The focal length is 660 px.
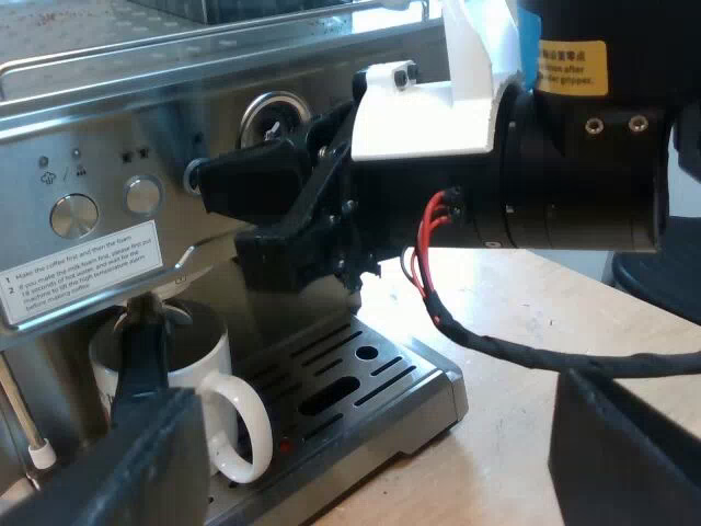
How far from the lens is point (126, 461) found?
0.089m

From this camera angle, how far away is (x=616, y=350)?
64.5 cm

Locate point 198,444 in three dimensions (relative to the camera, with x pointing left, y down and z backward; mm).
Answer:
(28, 28, -115)

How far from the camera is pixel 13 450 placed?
16.44 inches

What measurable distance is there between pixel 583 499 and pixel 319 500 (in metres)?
0.365

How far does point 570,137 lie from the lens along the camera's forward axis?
20.6 centimetres

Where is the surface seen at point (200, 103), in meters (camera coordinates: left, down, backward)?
(0.069, -0.077, -0.291)

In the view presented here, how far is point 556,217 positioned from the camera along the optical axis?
22.0 centimetres

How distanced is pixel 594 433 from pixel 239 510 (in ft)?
1.146

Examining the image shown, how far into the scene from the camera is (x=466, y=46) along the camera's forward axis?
213 mm

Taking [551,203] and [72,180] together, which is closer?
[551,203]

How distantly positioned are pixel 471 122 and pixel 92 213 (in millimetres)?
159

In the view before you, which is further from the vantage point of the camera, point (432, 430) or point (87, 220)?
point (432, 430)

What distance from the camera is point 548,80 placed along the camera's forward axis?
20.2 cm

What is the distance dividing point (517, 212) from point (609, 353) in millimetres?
468

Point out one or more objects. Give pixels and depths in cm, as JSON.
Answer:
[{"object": "white plastic bracket", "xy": [427, 111], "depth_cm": 22.6}]

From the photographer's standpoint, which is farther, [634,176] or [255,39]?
[255,39]

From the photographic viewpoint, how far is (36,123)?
247mm
